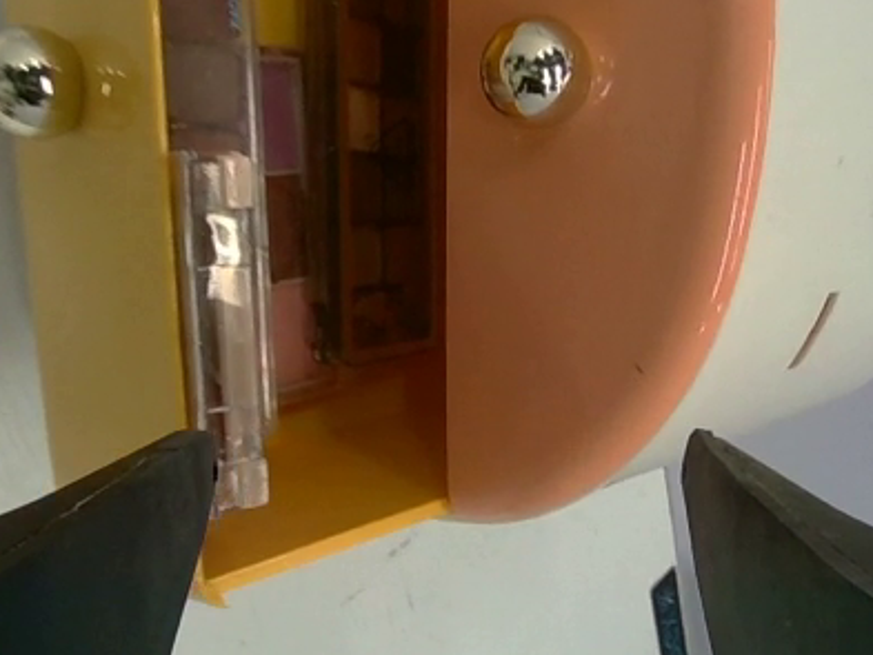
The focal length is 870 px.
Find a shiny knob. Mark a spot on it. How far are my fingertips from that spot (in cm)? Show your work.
Where the fingertips would meet: at (445, 452), depth ≈ 14.9 cm
Shiny knob: at (25, 74), depth ≈ 17.6 cm
Ahead = object depth - fingertip depth = 17.6 - 14.9 = 2.7 cm
Right of the fingertips ≈ -8.7 cm
Down from the fingertips ≈ -7.4 cm
Distance = √(ahead² + right² + down²) = √(2.7² + (-8.7)² + (-7.4)²) = 11.7 cm
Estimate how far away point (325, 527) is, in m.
0.21
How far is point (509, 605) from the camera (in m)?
0.52
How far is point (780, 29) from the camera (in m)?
0.17
